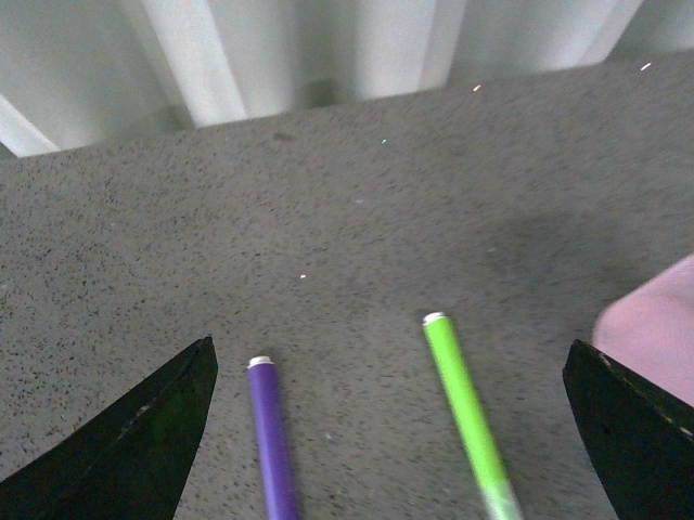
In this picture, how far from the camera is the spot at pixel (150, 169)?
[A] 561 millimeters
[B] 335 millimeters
[B]
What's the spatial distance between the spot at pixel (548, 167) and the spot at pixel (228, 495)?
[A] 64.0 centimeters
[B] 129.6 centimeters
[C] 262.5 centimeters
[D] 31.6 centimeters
[D]
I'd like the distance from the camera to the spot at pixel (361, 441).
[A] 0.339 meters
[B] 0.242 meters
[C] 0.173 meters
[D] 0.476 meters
[B]
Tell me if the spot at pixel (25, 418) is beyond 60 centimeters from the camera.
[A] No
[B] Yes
[A]
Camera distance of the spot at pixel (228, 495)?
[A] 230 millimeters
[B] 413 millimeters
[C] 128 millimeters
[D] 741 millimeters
[A]
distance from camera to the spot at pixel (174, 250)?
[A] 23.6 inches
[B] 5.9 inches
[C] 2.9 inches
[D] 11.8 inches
[D]
